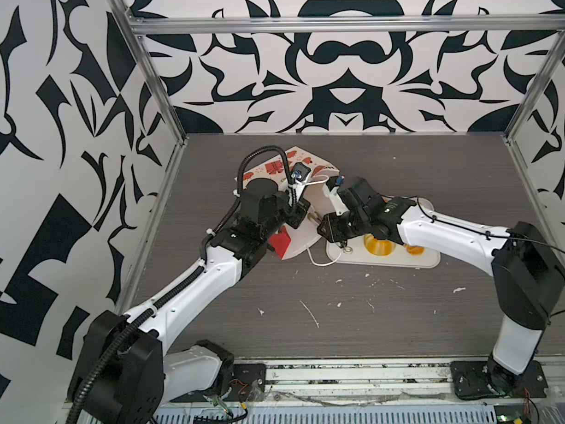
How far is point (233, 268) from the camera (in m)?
0.562
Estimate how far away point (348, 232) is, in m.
0.759
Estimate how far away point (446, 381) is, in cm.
76.2
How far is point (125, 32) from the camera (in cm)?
95.3
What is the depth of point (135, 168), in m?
1.009
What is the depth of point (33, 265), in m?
0.656
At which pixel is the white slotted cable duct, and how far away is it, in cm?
(166, 419), 71.1 cm
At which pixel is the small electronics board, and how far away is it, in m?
(516, 419), 0.712 m
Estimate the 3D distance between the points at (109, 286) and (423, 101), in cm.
106.2
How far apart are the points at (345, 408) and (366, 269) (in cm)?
31.0
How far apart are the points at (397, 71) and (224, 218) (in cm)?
72.5
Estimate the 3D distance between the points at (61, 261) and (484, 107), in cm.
125.4
